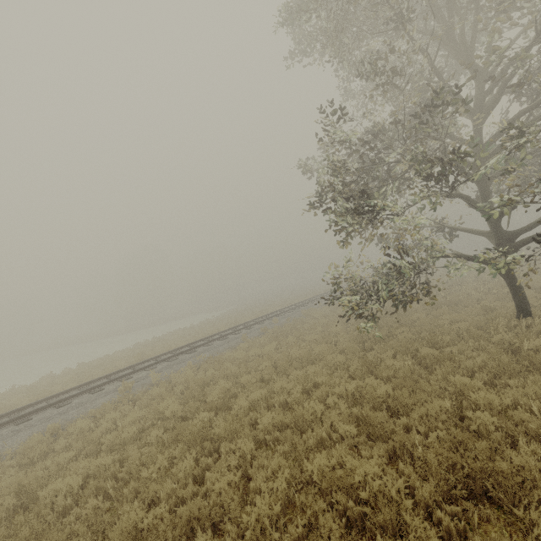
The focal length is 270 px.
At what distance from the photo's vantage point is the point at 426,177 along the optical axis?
23.8 ft

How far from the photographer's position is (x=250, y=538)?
147 inches

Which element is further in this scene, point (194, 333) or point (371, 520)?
point (194, 333)

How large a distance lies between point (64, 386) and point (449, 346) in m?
19.6

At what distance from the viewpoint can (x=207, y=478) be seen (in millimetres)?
5359

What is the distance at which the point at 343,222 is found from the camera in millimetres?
7875

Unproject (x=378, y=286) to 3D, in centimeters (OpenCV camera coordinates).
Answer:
(371, 54, 930)

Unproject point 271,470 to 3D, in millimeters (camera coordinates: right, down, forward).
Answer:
(24, 3837, 5191)

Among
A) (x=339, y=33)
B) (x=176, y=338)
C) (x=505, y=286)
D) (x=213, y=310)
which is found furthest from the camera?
(x=213, y=310)

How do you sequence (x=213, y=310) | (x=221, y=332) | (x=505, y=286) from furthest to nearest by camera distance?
(x=213, y=310), (x=221, y=332), (x=505, y=286)

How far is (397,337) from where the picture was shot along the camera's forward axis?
36.4 ft

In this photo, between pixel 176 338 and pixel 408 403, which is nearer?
pixel 408 403

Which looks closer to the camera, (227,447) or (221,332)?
(227,447)

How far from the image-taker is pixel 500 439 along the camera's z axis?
183 inches

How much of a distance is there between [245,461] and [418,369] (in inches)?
224

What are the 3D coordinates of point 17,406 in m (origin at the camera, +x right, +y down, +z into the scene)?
(-13.13, 7.03, 14.02)

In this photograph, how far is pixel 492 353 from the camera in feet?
24.2

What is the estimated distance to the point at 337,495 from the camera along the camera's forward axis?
4031 millimetres

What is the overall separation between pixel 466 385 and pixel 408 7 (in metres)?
10.3

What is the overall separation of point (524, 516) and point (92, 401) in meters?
13.2

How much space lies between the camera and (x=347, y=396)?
7883 mm

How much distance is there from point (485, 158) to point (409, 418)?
29.6 feet

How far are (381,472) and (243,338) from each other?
12768 millimetres
